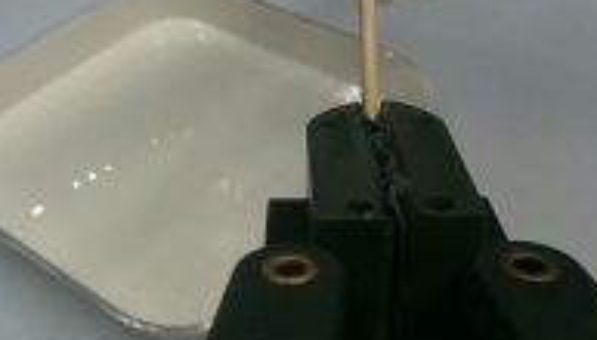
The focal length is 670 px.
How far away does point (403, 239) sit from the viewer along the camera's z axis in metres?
0.080

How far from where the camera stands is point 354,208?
0.082 meters

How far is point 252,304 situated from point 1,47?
0.909ft

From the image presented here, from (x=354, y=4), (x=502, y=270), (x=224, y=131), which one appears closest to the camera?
(x=502, y=270)

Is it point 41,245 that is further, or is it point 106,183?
point 106,183

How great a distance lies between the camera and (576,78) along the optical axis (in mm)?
292

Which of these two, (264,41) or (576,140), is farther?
(264,41)

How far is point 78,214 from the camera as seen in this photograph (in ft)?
0.757

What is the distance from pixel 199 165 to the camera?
248 millimetres

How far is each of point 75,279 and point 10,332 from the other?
0.029 metres

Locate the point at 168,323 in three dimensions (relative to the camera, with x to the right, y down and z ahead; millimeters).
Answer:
(-38, 45, 201)

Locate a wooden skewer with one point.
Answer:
(366, 32)

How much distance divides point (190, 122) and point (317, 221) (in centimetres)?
19.2

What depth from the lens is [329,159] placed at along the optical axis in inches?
3.66

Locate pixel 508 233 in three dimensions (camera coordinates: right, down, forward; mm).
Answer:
(72, 21, 229)

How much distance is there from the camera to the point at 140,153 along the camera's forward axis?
0.252 meters

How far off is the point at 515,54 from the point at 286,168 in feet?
0.424

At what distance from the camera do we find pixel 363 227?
0.258 feet
